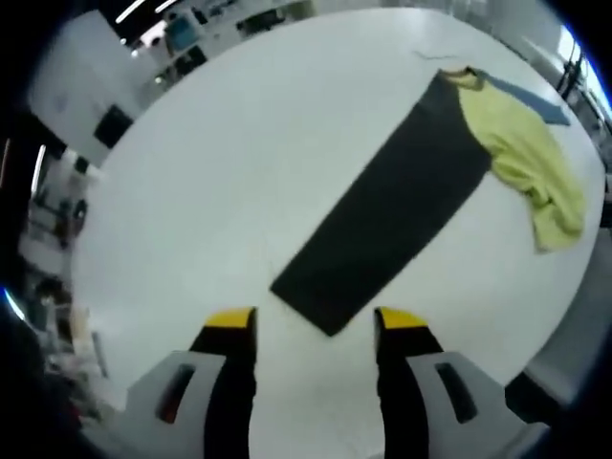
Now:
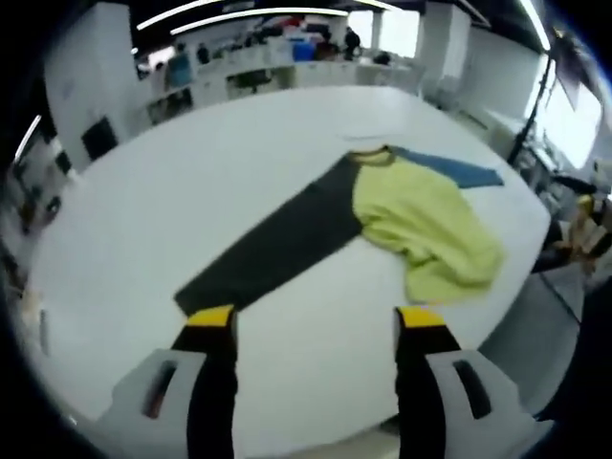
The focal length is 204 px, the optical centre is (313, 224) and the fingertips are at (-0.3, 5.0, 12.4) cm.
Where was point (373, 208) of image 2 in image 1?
[493, 138]
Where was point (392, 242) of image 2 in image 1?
[519, 180]
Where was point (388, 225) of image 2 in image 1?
[509, 159]
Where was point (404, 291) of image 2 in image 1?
[533, 238]
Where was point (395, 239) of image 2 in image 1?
[520, 176]
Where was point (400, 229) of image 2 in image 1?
[520, 165]
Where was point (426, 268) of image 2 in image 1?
[546, 211]
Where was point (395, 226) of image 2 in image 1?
[514, 161]
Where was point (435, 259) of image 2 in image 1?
[551, 202]
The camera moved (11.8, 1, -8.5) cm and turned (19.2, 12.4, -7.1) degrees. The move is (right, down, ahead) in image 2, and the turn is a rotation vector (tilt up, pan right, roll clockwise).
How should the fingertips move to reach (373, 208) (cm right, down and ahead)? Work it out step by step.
In image 1: (493, 138)
Lens distortion: too large to triangulate
Depth by eye ~ 35.4 cm
Right of the camera ~ 10.7 cm
Down from the camera ~ -2.8 cm
From the fingertips = (right, down, depth) - fingertips = (10.7, -2.8, 35.4) - (-0.3, 5.0, 12.4) = (11.0, -7.8, 23.0) cm
Would closing now pinch that exact spot? no
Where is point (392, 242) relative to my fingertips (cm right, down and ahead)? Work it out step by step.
In image 1: (519, 180)
Lens distortion: too large to triangulate
Depth by eye ~ 31.0 cm
Right of the camera ~ 12.7 cm
Down from the camera ~ 2.9 cm
From the fingertips = (right, down, depth) - fingertips = (12.7, 2.9, 31.0) - (-0.3, 5.0, 12.4) = (13.0, -2.1, 18.6) cm
Would closing now pinch that exact spot? no
